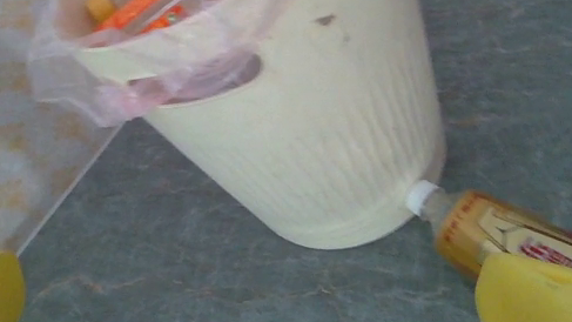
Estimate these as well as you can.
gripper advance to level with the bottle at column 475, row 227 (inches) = 7.4
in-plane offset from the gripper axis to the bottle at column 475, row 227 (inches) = 6.4 right, then 6.0 down
